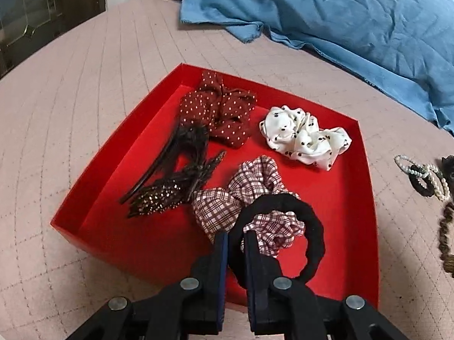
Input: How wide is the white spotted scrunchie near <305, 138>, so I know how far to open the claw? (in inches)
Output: 3.2 inches
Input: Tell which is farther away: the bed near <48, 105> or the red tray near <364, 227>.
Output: the bed
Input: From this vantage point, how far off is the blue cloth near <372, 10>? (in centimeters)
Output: 35.5 centimeters
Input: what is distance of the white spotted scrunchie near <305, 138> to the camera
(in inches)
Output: 8.2 inches
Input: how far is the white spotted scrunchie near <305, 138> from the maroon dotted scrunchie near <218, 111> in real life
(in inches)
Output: 3.6 inches
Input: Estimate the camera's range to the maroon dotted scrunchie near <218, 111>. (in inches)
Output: 9.1 inches
